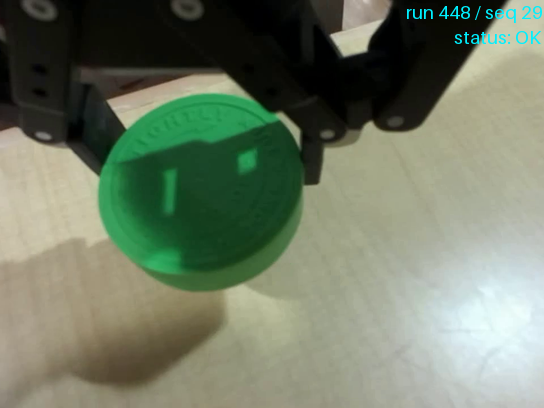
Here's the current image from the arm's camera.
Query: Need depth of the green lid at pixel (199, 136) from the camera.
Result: 149 millimeters
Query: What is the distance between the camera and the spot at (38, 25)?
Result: 75 millimeters
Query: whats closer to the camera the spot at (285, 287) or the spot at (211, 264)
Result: The spot at (211, 264)
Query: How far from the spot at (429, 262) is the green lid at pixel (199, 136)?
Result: 134 millimeters
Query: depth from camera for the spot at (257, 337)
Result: 197 millimeters
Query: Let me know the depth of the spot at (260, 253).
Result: 129 millimeters
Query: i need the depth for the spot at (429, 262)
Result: 209 millimeters
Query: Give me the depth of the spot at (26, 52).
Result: 83 millimeters
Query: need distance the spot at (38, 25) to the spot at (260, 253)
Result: 81 millimeters
